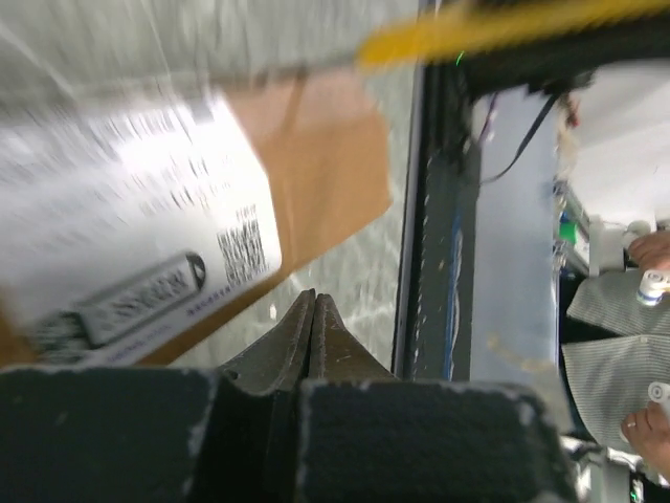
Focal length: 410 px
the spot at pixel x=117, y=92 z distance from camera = 0.175 meters
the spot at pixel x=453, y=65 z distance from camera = 0.418 meters
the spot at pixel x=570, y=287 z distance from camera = 0.908 meters
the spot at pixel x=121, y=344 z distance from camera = 0.099 meters
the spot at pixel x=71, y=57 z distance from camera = 0.162 meters
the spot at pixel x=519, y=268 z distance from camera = 0.608 meters
